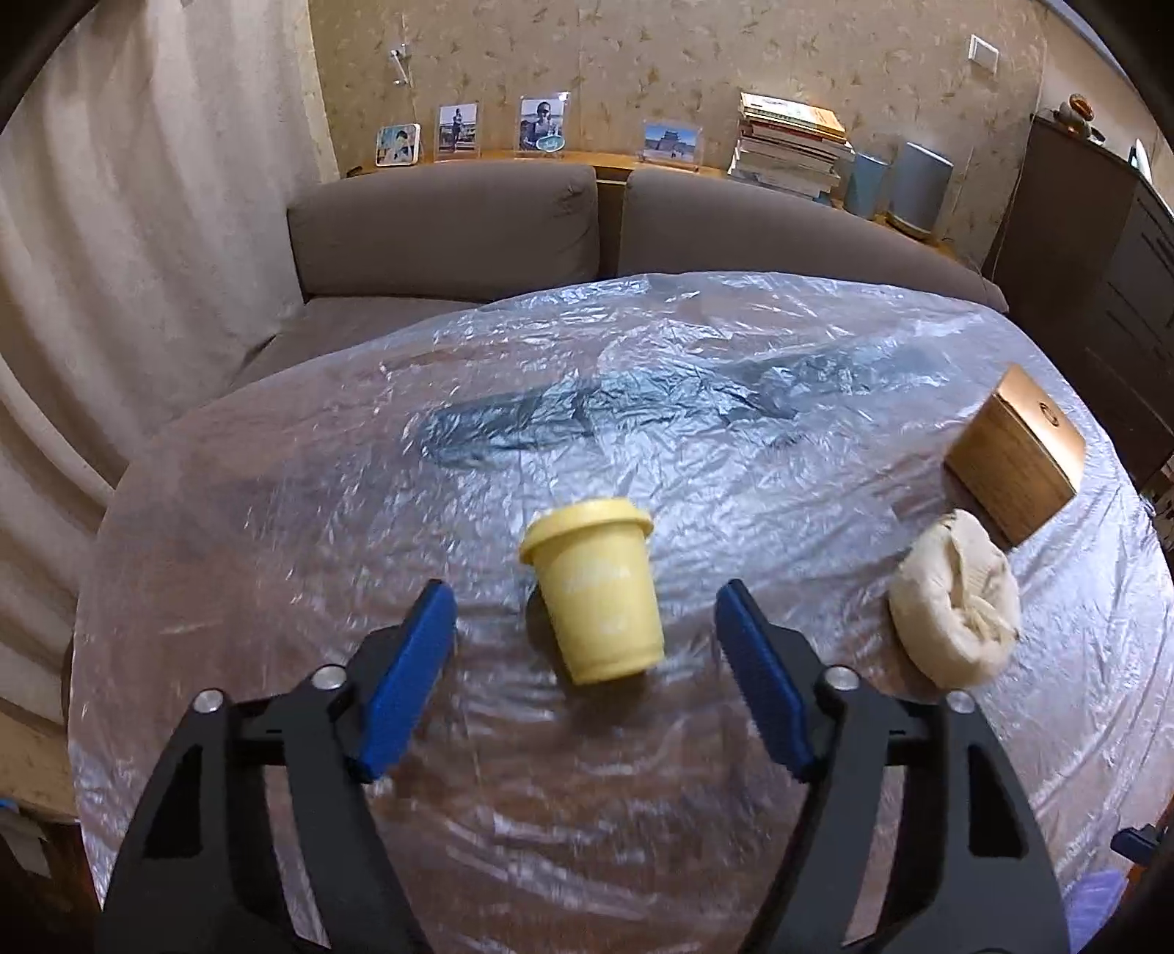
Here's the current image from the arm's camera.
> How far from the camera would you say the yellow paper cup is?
About 0.102m.
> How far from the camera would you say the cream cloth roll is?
About 0.097m.
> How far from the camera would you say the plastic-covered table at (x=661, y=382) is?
About 0.179m.
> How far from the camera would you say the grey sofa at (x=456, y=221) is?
About 0.908m.
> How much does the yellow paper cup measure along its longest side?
About 0.043m.
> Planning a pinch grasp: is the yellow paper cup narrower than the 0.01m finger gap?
No.
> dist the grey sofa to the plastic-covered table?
About 0.980m.
